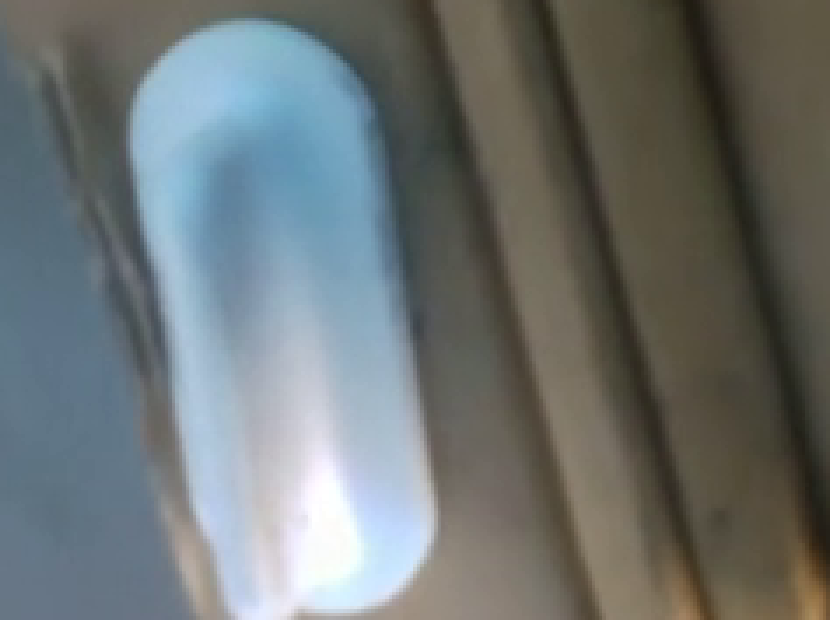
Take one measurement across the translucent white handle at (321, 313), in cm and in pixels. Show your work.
True span: about 1.5 cm
Endpoints: (167, 339), (406, 299)
Span in pixels = sqrt((406 - 167)^2 + (339 - 299)^2) = 242 px
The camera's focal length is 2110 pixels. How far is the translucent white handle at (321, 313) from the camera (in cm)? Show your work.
Distance = focal length * true span / span in pixels = 2110 * 1.5 / 242 = 13.1 cm
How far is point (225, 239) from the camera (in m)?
0.12
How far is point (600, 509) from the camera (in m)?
0.13
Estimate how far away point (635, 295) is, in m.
0.12
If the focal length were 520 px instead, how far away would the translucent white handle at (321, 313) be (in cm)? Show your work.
Distance = focal length * true span / span in pixels = 520 * 1.5 / 242 = 3.2 cm
